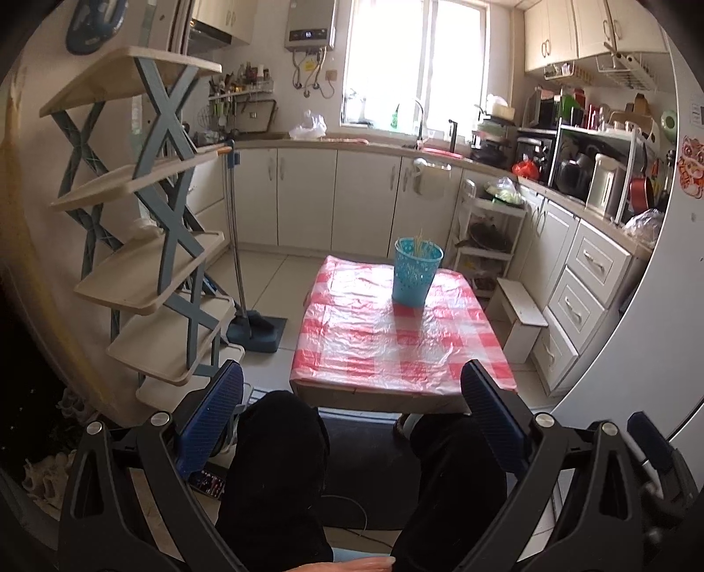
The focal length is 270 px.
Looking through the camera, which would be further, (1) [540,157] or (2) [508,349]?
(1) [540,157]

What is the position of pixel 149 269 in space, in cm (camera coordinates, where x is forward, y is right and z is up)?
(36.0, -33.5, 2.8)

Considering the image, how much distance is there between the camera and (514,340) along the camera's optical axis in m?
1.03

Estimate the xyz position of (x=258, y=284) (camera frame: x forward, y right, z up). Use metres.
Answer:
(1.506, -0.534, 0.005)

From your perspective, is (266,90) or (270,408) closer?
(270,408)

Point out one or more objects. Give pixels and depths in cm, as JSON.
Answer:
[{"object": "low table", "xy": [352, 352], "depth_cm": 57.2}, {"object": "small white stool", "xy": [524, 317], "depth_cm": 100.7}, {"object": "rolling cart", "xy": [489, 238], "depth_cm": 142.2}, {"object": "light blue perforated holder", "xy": [417, 272], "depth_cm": 67.6}]

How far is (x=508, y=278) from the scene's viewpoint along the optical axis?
4.689 ft

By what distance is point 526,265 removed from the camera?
1.24 m

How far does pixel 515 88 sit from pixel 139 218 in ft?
7.63

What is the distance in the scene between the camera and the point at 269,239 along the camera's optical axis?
1755 mm

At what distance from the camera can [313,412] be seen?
14.42 inches

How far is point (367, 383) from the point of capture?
49.9cm

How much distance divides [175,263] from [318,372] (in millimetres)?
334

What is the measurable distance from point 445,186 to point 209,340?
1.33 meters

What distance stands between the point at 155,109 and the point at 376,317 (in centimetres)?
63.9

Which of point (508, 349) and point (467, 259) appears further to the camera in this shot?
point (467, 259)

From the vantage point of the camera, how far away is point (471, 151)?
1.69 metres

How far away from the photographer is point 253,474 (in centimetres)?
25.2
